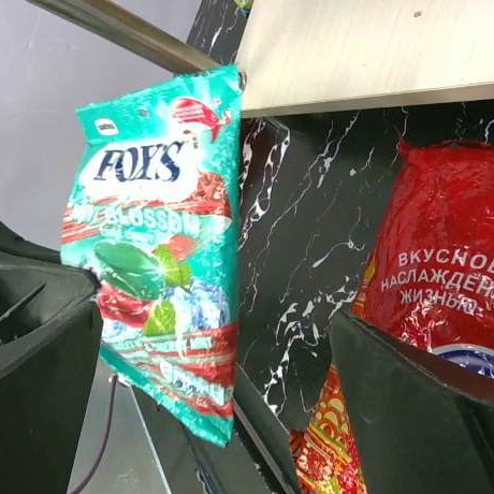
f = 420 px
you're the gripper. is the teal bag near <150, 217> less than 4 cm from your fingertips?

no

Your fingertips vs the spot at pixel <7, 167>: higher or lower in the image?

lower

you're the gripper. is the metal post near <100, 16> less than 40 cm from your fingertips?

yes

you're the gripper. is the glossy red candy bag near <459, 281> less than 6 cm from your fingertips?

no

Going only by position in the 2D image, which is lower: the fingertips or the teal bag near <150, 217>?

the fingertips

